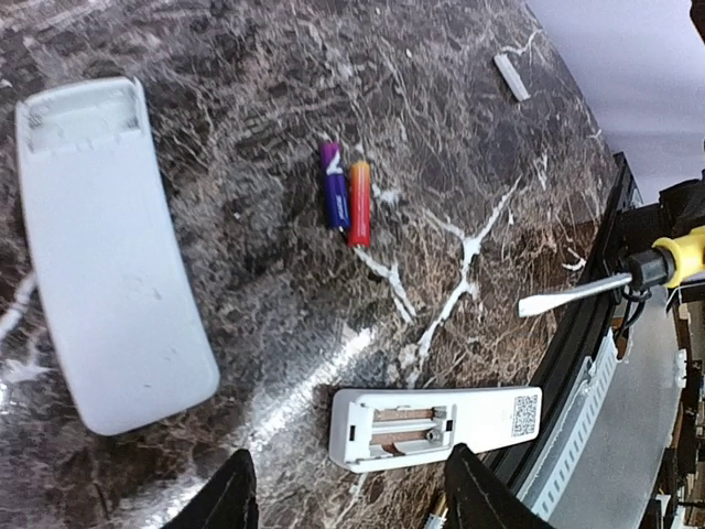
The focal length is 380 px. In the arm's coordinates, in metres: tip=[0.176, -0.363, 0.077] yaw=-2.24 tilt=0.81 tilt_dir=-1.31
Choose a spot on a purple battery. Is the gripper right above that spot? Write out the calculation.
Purple battery: at (334, 179)
Spot straight below the gripper: (267, 423)
Offset right in the picture ≈ 0.027 m
Offset up in the picture ≈ 0.109 m
Picture right, in the arm's axes = (cos(yaw), sin(yaw)) = (cos(-2.24), sin(-2.24)) = (-0.620, -0.784)
Picture up, in the arm's axes = (-sin(yaw), cos(yaw)) = (0.784, -0.620)
Move = offset right × picture right + offset up × picture up = 0.027 × (-0.620, -0.784) + 0.109 × (0.784, -0.620) = (0.069, -0.089) m
New position = tip + move = (0.176, -0.363) + (0.069, -0.089) = (0.245, -0.452) m
Length of the move = √(0.069² + (-0.089)²) = 0.113 m
Lined up (within 0.02 m)? 0.113 ≥ 0.02, so no
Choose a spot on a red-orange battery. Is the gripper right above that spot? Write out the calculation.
Red-orange battery: at (358, 237)
Spot straight below the gripper: (267, 423)
Offset right in the picture ≈ 0.039 m
Offset up in the picture ≈ 0.082 m
Picture right, in the arm's axes = (cos(yaw), sin(yaw)) = (cos(-2.24), sin(-2.24)) = (-0.620, -0.784)
Picture up, in the arm's axes = (-sin(yaw), cos(yaw)) = (0.784, -0.620)
Move = offset right × picture right + offset up × picture up = 0.039 × (-0.620, -0.784) + 0.082 × (0.784, -0.620) = (0.040, -0.081) m
New position = tip + move = (0.176, -0.363) + (0.040, -0.081) = (0.216, -0.444) m
Length of the move = √(0.040² + (-0.081)²) = 0.090 m
Lined up (within 0.02 m)? 0.090 ≥ 0.02, so no
